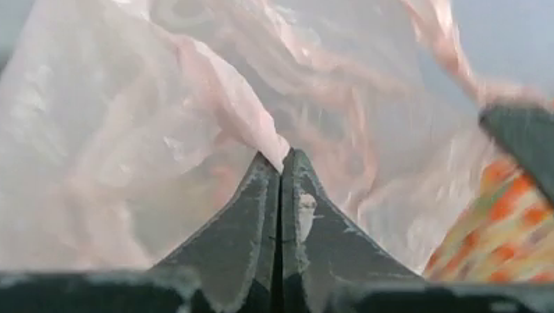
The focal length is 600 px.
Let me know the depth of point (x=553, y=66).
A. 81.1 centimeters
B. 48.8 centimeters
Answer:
A
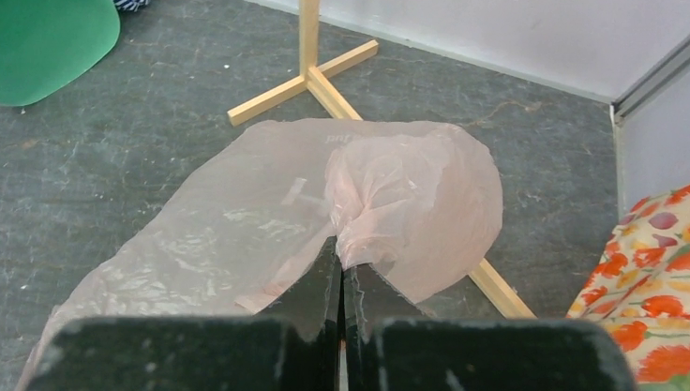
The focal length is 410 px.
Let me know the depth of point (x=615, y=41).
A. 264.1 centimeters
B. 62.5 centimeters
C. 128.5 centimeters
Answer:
B
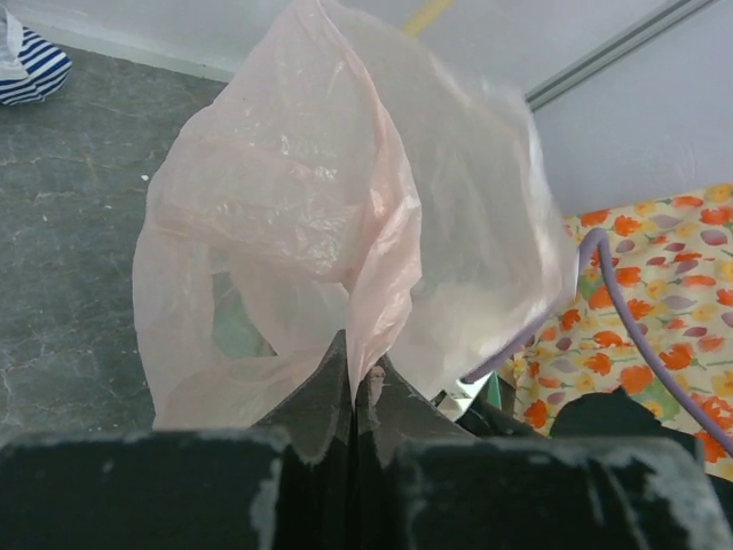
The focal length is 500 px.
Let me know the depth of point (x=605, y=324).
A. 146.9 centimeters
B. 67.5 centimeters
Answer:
B
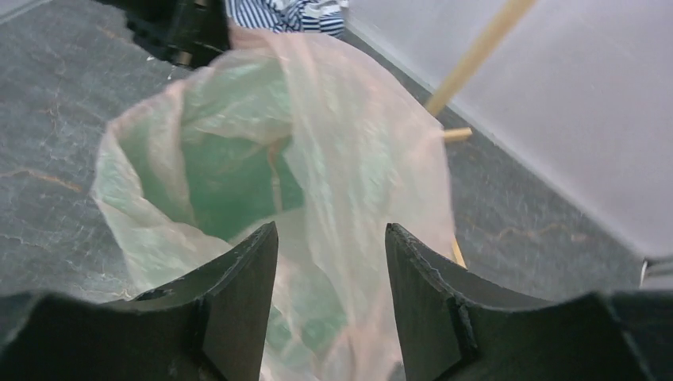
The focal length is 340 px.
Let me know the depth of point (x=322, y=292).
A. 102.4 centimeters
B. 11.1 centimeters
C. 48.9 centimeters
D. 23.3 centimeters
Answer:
D
